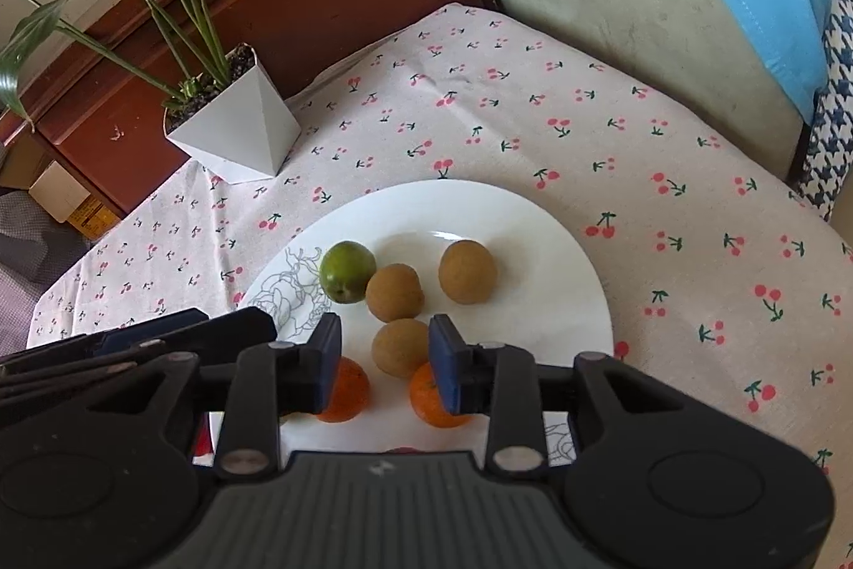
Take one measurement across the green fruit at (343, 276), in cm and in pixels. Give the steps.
Physical span ≈ 3.2 cm
Edges: (333, 300), (358, 243)
Span in pixels = √((358 − 333)² + (300 − 243)²) = 62 px
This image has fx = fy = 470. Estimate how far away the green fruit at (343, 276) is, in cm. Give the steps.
Distance from the camera = focal length × physical span ÷ span in pixels = 470 × 3.2 ÷ 62 = 24.3 cm
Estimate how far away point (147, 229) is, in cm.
40.9
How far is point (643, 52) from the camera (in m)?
0.28
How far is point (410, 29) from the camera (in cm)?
41.5
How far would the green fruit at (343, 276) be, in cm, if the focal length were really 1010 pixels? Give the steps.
Distance from the camera = focal length × physical span ÷ span in pixels = 1010 × 3.2 ÷ 62 = 52.1 cm
